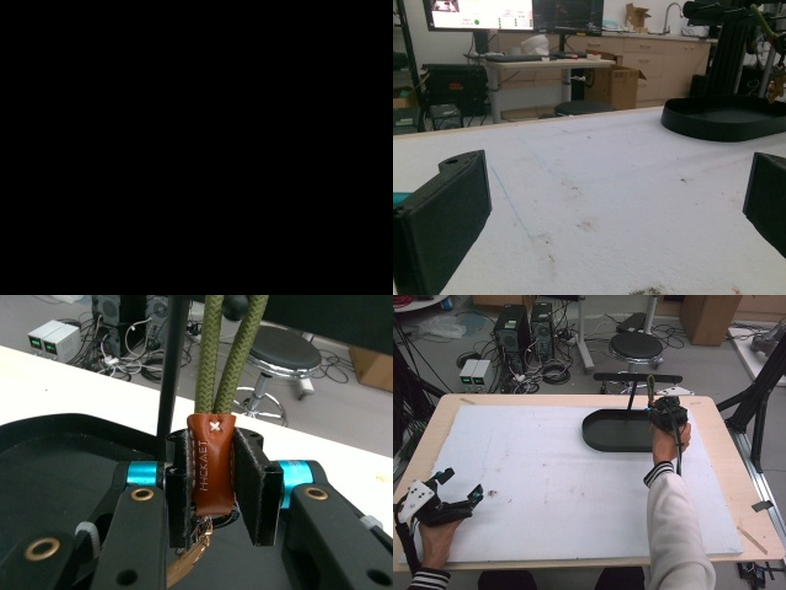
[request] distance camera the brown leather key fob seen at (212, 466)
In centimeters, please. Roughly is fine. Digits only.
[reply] 9
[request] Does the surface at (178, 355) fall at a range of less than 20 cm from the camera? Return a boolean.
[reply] True
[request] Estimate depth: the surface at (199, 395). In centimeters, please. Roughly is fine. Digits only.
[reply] 9
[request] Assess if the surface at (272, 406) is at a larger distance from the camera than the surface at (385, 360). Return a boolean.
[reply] False
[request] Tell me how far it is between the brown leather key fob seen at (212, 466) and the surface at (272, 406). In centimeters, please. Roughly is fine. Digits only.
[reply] 160
